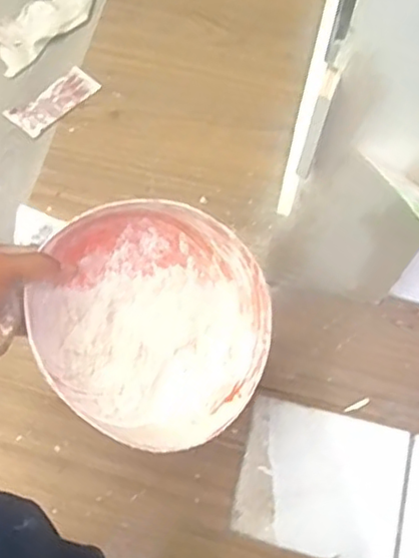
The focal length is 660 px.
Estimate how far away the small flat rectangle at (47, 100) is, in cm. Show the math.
Opposite edges: (16, 127), (87, 73)
Actual span ≈ 11.9 cm
Span in pixels = √((87 − 16)² + (127 − 73)²) = 89 px
Distance = focal length × actual span / span in pixels = 660 × 11.9 / 89 = 88.2 cm
